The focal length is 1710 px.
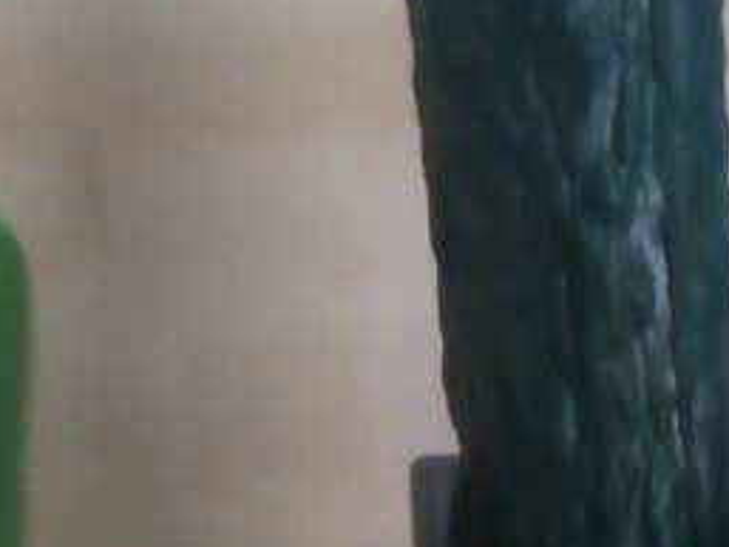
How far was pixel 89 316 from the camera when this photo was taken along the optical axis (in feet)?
1.13

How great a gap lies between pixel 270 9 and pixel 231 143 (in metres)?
0.03

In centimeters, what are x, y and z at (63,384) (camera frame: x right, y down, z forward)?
(-6.0, 2.2, 34.0)

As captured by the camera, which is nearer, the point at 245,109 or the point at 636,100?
the point at 636,100

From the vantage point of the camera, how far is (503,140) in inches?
5.84

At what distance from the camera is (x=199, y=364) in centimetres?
34.5

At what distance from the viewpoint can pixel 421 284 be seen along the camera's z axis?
14.07 inches

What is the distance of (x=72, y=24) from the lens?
366 mm

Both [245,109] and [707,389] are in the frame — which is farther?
[245,109]

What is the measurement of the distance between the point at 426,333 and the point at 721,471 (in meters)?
0.20

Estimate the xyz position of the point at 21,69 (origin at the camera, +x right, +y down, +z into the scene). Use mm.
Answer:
(-73, -43, 361)

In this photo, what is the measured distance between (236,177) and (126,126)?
26 mm

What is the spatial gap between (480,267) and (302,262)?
8.07 inches

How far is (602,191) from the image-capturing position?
147 mm

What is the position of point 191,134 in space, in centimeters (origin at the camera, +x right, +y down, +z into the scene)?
(-3.7, -3.0, 36.1)

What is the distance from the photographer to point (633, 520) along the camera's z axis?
0.489 feet

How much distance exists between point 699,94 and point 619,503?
3.6 centimetres

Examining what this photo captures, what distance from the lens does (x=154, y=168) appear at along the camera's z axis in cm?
35.8

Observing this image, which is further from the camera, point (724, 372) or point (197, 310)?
point (197, 310)

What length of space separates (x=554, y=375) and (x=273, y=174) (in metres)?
0.22

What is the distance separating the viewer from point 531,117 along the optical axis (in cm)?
14.7
